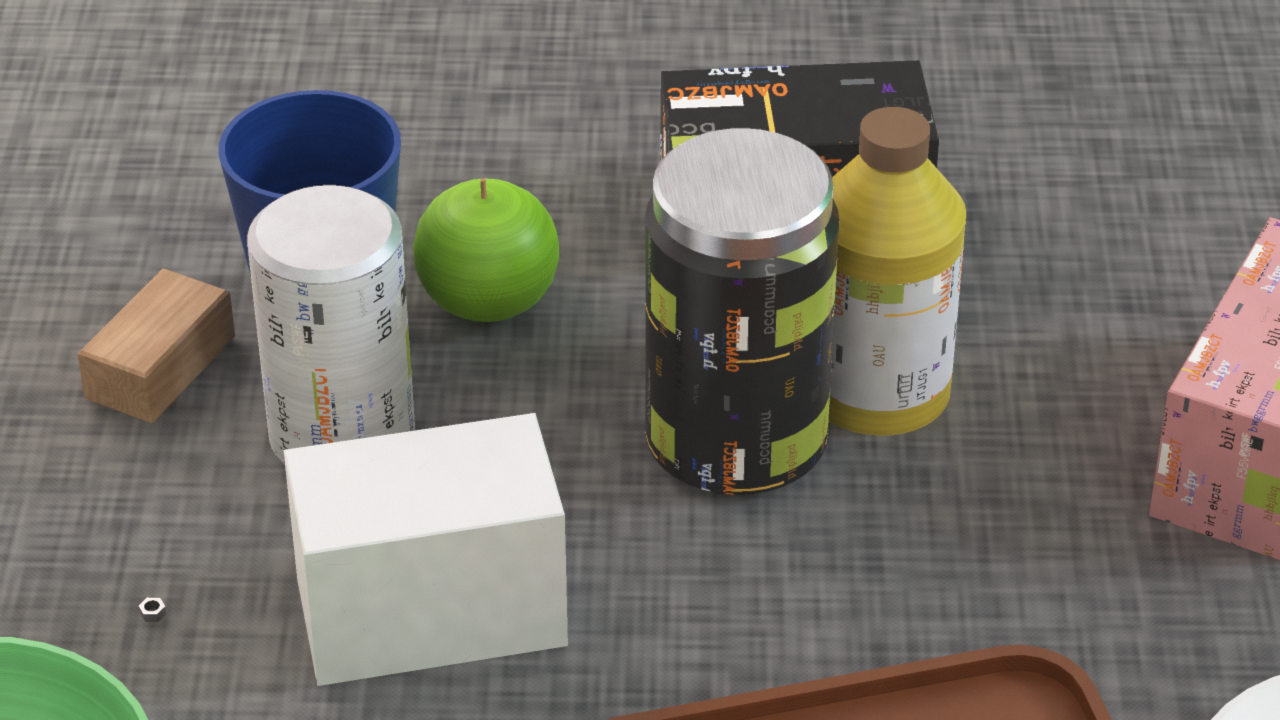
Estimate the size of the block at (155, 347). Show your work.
Physical span: about 7.6 cm
Edge pixels: (100, 403), (216, 287)
Apparent span = sqrt((216 - 100)^2 + (403 - 287)^2) = 164 px
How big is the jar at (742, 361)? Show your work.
Physical span: about 16.3 cm
Edge pixels: (742, 128), (742, 494)
Apparent span = 494 - 128 = 366 px
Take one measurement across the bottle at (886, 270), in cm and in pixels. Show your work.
Physical span: about 5.6 cm
Edge pixels: (837, 270), (960, 272)
Apparent span = sqrt((960 - 837)^2 + (272 - 270)^2) = 123 px
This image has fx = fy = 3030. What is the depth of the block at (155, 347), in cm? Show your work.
Distance = focal length * physical span / apparent span = 3030 * 7.6 / 164 = 140.4 cm
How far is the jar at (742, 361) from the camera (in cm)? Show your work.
Distance = focal length * physical span / apparent span = 3030 * 16.3 / 366 = 134.9 cm
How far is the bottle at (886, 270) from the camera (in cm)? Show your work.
Distance = focal length * physical span / apparent span = 3030 * 5.6 / 123 = 138.0 cm
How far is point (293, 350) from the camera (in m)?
1.30
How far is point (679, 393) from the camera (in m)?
1.31
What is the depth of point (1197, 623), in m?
1.29
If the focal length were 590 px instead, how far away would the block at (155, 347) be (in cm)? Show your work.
Distance = focal length * physical span / apparent span = 590 * 7.6 / 164 = 27.3 cm
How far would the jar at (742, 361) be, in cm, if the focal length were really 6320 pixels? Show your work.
Distance = focal length * physical span / apparent span = 6320 * 16.3 / 366 = 281.5 cm
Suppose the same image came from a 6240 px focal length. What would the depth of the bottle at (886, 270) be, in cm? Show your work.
Distance = focal length * physical span / apparent span = 6240 * 5.6 / 123 = 284.1 cm
